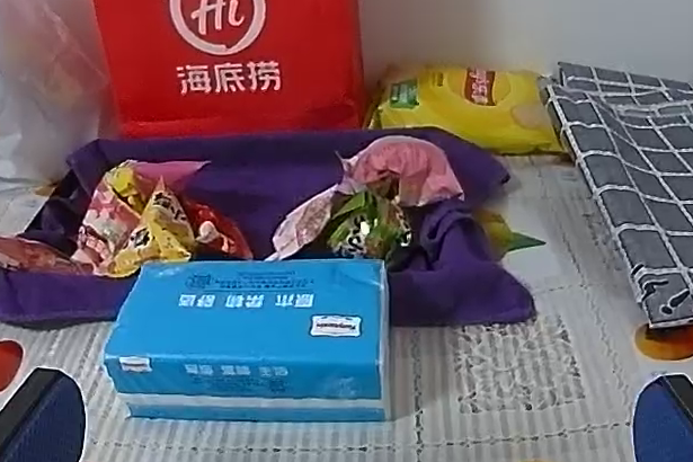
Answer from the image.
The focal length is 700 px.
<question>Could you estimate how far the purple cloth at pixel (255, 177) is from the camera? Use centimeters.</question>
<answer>60.9 centimeters</answer>
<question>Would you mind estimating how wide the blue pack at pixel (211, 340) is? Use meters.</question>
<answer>0.092 meters</answer>
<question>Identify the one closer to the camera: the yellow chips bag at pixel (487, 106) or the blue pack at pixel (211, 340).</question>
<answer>the blue pack</answer>
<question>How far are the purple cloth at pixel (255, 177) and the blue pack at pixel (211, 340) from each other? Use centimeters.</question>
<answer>26.3 centimeters</answer>
